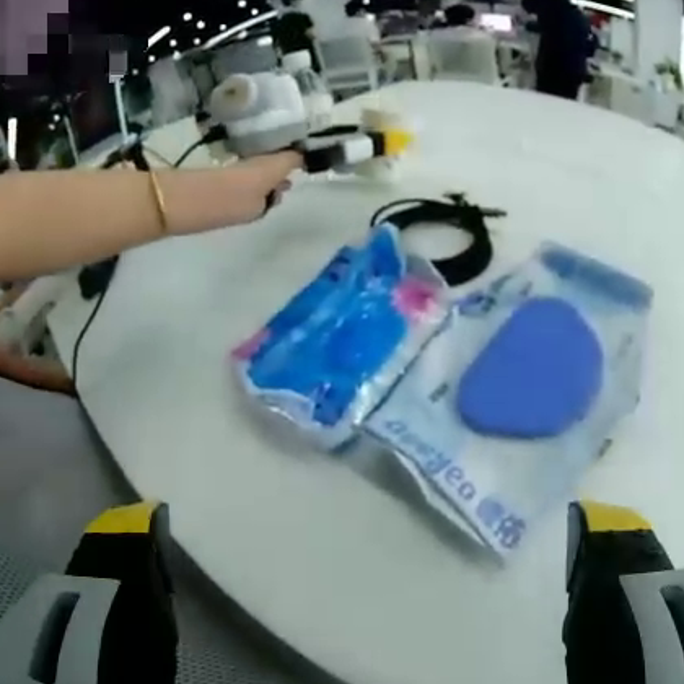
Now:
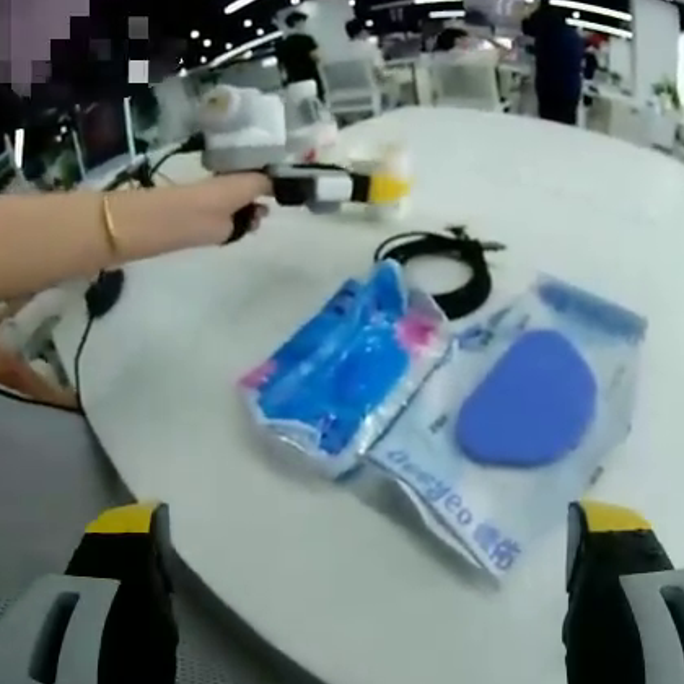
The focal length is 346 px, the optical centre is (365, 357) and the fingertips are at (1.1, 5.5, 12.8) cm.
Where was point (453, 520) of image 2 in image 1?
[455, 494]
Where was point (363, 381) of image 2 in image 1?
[360, 349]
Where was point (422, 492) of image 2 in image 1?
[422, 465]
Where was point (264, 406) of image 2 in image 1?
[255, 376]
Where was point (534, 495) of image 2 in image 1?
[540, 468]
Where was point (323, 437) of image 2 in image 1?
[317, 407]
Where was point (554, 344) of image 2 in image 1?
[559, 311]
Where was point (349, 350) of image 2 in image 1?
[345, 316]
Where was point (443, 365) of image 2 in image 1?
[443, 332]
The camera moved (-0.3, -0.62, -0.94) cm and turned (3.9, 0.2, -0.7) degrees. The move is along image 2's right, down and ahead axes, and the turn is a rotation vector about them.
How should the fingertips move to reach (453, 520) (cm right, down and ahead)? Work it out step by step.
Same point in image 1: (455, 494)
Lens distortion: too large to triangulate
Estimated depth ≈ 14.8 cm
Right of the camera ≈ 4.2 cm
Down from the camera ≈ 7.8 cm
From the fingertips = (right, down, depth) − fingertips = (4.2, 7.8, 14.8) − (1.1, 5.5, 12.8) = (3.1, 2.3, 2.0) cm
Is that point where the fingertips would close? no
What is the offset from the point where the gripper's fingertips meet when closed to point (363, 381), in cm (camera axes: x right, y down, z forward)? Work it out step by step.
Same point in image 1: (360, 349)
Lens distortion: small
With the camera's turn undone = (360, 349) rotated by (-3.9, -0.2, 0.7) degrees = (359, 372)
Shift in y = 372 − 381 = -9 px, too small to triangulate
Estimated depth ≈ 21.8 cm
Right of the camera = (x − centre x) × depth ÷ focal length = (363 − 365) × 21.8 ÷ 346 = -0.1 cm
Down from the camera = (y − centre y) × depth ÷ focal length = (381 − 357) × 21.8 ÷ 346 = 1.5 cm
From the fingertips = (right, down, depth) − fingertips = (-0.1, 1.5, 21.8) − (1.1, 5.5, 12.8) = (-1.2, -4.0, 9.0) cm
Is that point where the fingertips would close? no
